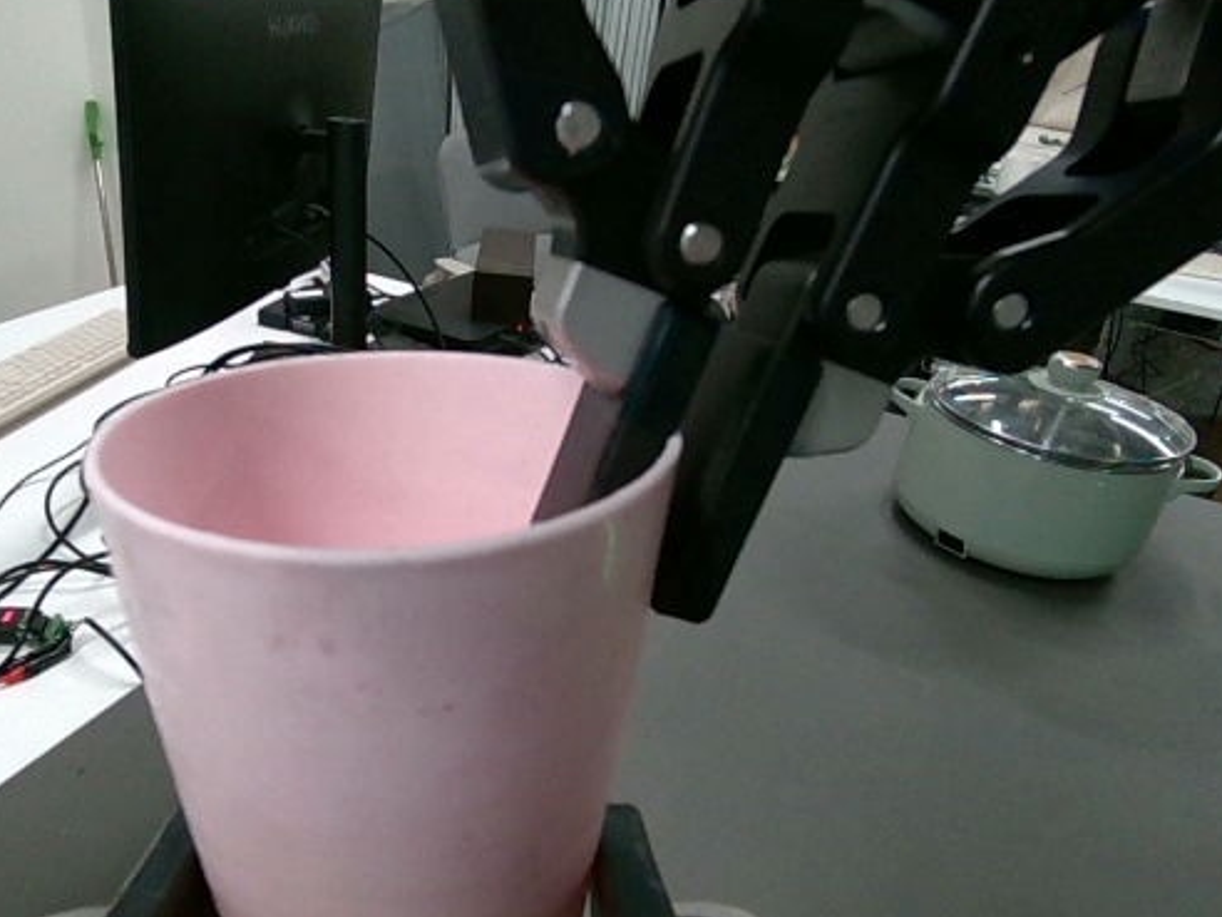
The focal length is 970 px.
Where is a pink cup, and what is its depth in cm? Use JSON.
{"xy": [388, 662], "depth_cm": 9.2}
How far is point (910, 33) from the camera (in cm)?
11.2
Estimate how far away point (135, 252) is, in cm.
82.4
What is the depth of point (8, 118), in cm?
230.5
